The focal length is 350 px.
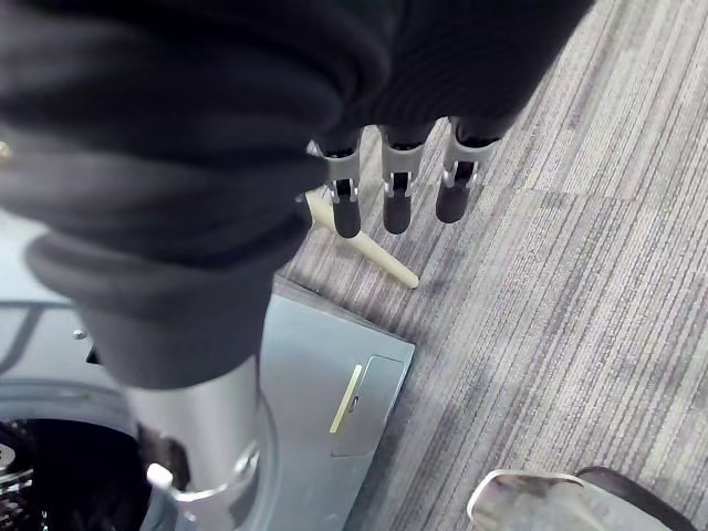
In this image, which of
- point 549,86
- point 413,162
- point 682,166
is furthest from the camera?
point 549,86

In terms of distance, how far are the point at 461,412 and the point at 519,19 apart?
493mm

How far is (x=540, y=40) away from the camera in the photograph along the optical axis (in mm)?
68

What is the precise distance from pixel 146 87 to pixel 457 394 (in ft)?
1.70

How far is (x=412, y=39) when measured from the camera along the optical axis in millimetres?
63

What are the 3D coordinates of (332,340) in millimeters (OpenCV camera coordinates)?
(-5, 64, 387)

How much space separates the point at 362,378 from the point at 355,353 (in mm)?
42

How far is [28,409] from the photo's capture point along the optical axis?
8.84 inches

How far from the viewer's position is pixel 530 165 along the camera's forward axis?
546 mm

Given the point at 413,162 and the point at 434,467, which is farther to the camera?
the point at 434,467

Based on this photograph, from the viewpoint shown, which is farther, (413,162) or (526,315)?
(526,315)

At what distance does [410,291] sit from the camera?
23.26 inches

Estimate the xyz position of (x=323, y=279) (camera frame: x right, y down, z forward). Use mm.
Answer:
(-29, -6, 728)

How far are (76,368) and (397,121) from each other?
258 mm

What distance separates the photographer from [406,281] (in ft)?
1.87

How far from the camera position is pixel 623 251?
17.21 inches

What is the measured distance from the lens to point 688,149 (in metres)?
0.43

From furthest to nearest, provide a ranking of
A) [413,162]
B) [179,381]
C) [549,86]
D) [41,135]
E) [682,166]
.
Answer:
[549,86]
[682,166]
[413,162]
[179,381]
[41,135]

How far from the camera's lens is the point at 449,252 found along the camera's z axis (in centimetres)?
57.4

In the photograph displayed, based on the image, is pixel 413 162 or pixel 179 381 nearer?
pixel 179 381

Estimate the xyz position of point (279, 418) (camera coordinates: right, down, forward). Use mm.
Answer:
(-60, 140, 360)

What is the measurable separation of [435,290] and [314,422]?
0.946 feet

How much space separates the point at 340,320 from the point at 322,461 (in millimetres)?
180
